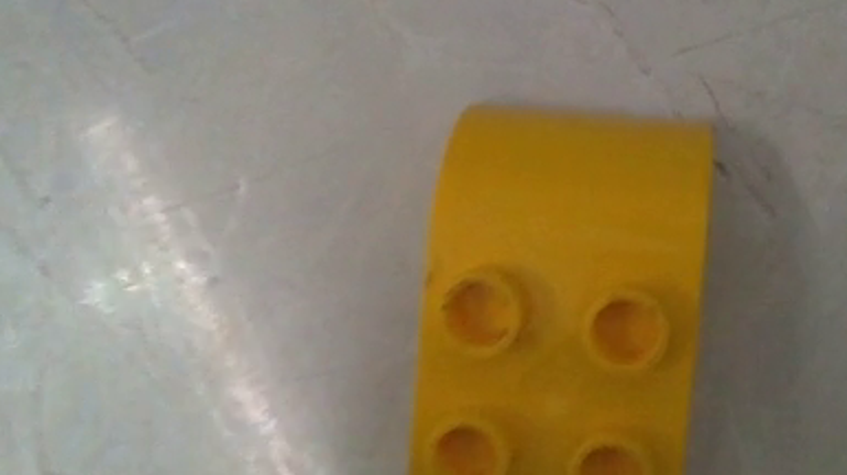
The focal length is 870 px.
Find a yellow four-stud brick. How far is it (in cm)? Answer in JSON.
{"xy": [559, 346], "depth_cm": 9.7}
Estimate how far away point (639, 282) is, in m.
0.095
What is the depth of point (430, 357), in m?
0.098
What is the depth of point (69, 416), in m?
0.127
